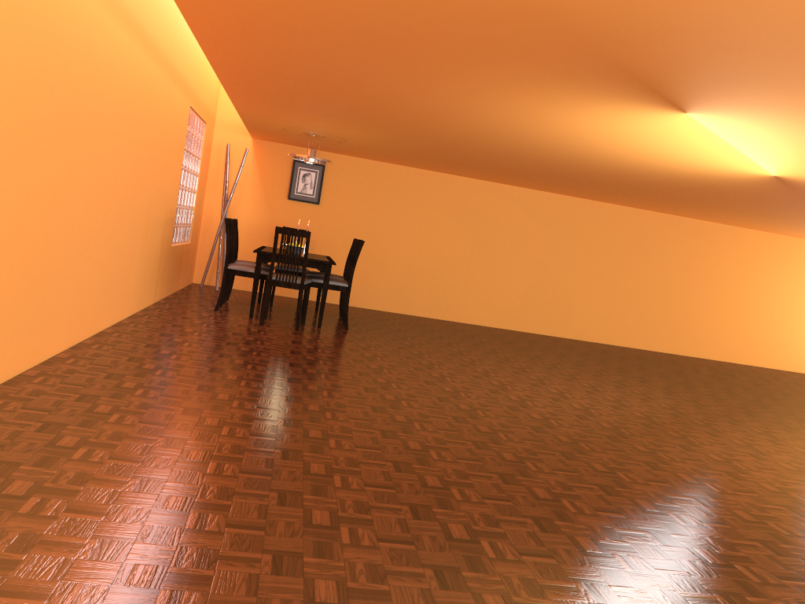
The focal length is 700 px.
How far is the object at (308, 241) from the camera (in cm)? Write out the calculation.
Edges: (309, 219), (305, 253)
Actual size ≈ 30.3 cm
Size in pixels = √((309 - 305)² + (253 - 219)²) = 34 px
Distance from the camera = focal length · actual size / size in pixels = 700 · 30.3 / 34 = 623.8 cm
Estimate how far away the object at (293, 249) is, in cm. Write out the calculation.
Edges: (274, 246), (308, 251)
Actual size ≈ 31.4 cm
Size in pixels = √((308 - 274)² + (251 - 246)²) = 34 px
Distance from the camera = focal length · actual size / size in pixels = 700 · 31.4 / 34 = 646.5 cm
